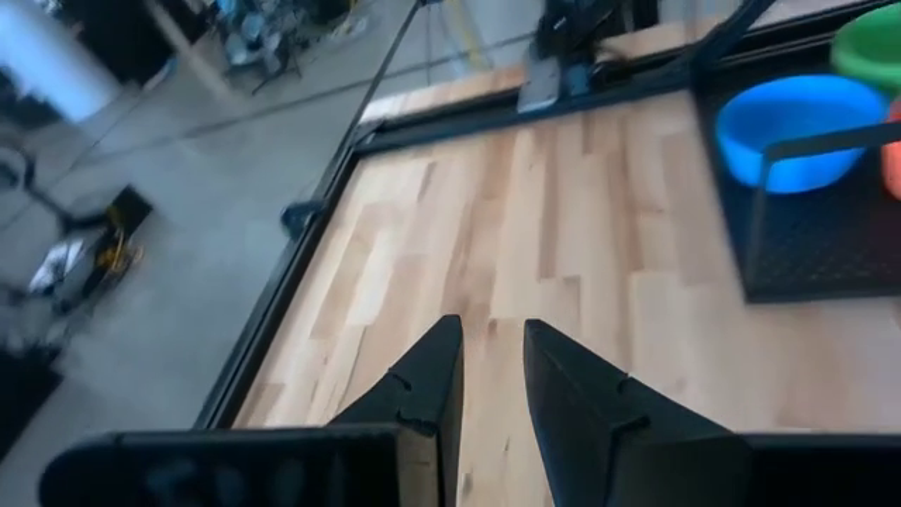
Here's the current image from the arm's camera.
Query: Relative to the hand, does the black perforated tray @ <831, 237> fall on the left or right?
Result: Right
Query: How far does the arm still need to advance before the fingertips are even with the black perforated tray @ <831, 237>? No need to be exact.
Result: 10 inches
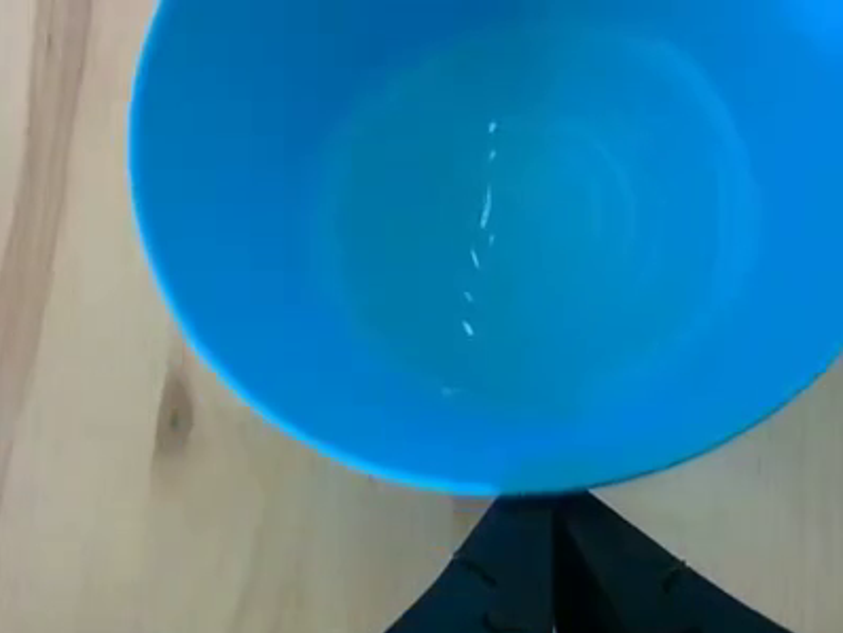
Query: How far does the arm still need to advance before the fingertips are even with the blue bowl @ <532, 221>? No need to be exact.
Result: 2 inches
